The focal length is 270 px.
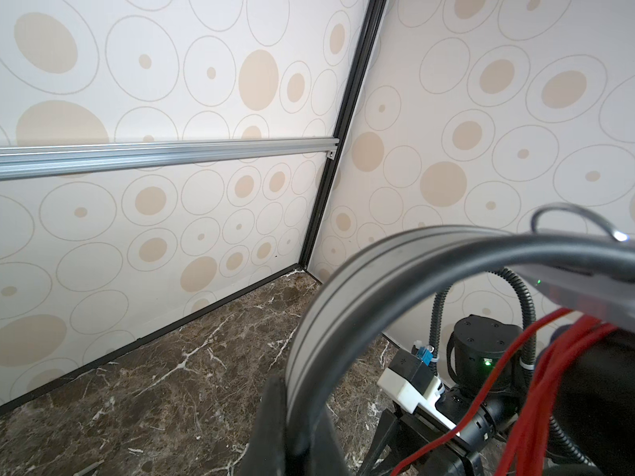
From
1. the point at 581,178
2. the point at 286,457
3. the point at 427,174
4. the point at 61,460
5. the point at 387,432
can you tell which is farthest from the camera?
the point at 427,174

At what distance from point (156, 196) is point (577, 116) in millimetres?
797

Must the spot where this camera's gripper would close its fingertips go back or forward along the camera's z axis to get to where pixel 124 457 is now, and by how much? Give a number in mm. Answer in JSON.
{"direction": "back", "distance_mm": 26}

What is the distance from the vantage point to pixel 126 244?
49.2 centimetres

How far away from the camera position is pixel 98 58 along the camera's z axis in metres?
0.336

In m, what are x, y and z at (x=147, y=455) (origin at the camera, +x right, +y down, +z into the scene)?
(-0.295, 0.352, 0.434)

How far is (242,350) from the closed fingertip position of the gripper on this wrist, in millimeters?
621

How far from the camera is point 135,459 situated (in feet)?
0.245

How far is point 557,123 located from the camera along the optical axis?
0.554 metres

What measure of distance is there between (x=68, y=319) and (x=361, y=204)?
76.1cm

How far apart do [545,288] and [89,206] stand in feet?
1.840

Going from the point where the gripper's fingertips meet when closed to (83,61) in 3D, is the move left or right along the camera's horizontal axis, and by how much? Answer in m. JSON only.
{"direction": "left", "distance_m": 0.302}

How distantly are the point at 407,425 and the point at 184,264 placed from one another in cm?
65.1

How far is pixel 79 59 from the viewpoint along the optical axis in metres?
0.322

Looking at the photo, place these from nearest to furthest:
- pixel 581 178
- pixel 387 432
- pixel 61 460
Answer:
pixel 387 432 < pixel 61 460 < pixel 581 178

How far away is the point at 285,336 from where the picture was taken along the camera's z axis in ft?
2.358

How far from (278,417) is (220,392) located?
58.7 cm

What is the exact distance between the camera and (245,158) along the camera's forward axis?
615 mm

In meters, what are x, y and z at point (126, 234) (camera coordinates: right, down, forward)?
(-0.373, -0.007, 0.483)

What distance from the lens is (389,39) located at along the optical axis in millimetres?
691

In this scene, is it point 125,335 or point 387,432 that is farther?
point 125,335

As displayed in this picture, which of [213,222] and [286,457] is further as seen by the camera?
[213,222]

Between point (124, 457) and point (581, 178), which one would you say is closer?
point (124, 457)

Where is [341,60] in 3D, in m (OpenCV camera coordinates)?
(0.058, -0.428, 0.698)

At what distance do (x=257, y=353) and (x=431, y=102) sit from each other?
71.0 centimetres

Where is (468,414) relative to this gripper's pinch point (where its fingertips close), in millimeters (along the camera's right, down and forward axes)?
(161, 117, 194)

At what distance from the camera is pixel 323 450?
65 mm
